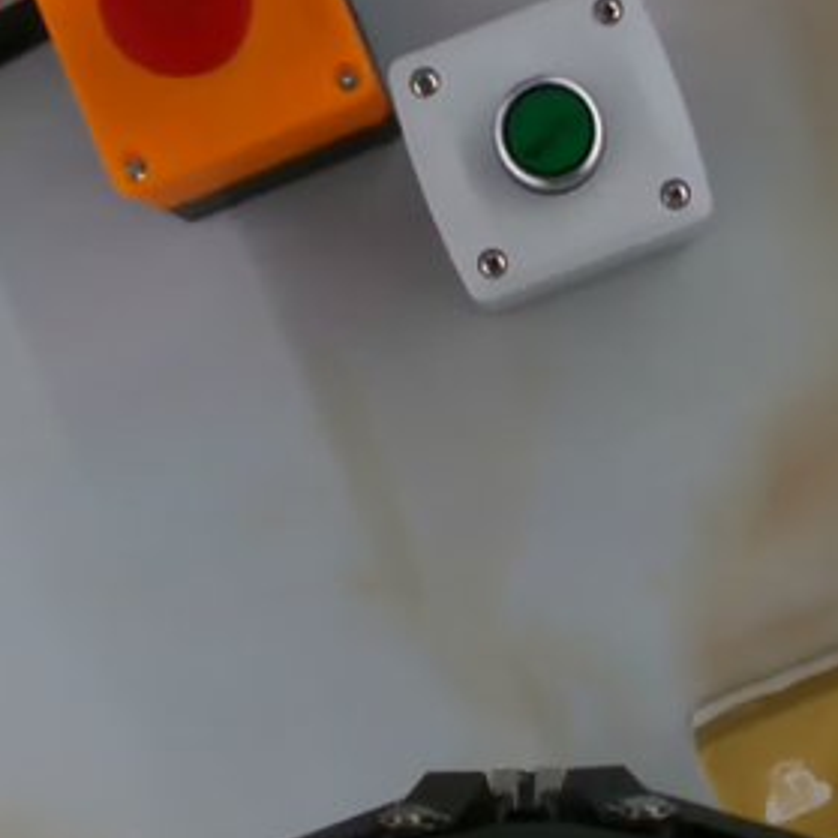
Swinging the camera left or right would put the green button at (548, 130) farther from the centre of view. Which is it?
left
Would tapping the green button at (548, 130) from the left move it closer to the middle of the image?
no
